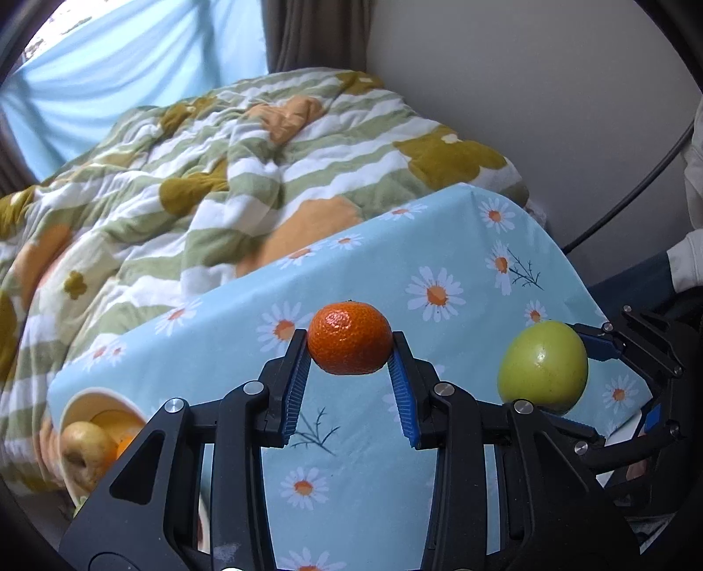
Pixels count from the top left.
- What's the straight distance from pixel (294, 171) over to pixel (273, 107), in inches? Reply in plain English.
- It's about 10.1 inches.
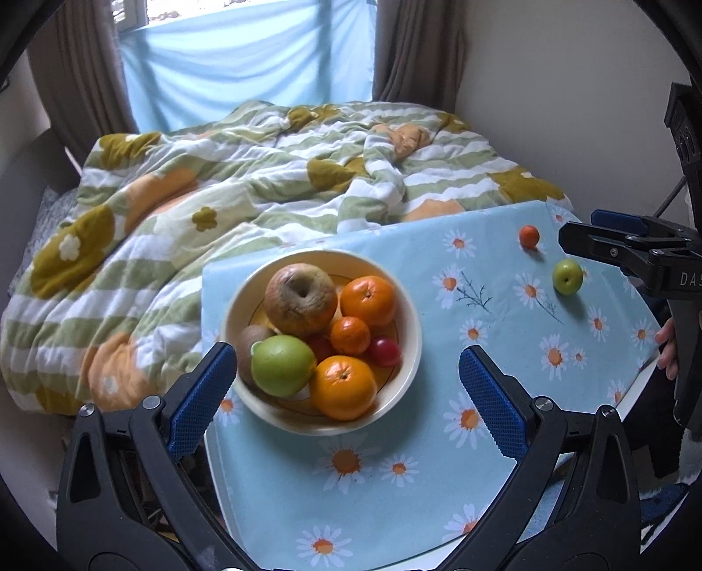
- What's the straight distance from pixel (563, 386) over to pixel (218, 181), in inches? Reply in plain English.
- It's about 36.2 inches.
